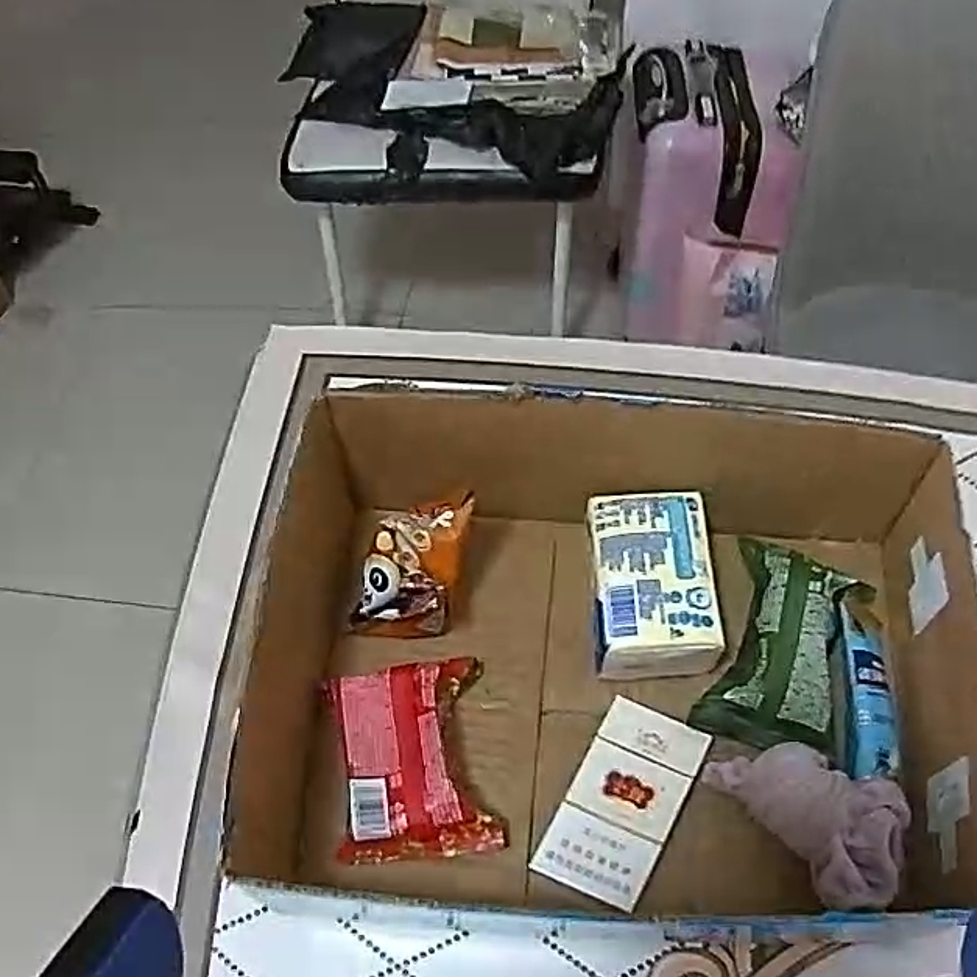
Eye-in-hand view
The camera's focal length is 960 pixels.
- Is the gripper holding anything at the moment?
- No, nothing
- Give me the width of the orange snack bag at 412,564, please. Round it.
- I'd estimate 0.05 meters.
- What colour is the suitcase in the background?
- The suitcase is pink with black handles.
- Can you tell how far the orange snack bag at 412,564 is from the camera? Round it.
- Estimated at 0.50 meters.
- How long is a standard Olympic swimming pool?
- 50 metres
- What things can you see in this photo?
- There is a cardboard box holding several shiny packets, a wrapped pack with a barcode, a white carton and a bunched-up cloth, with a stool and a suitcase behind it.
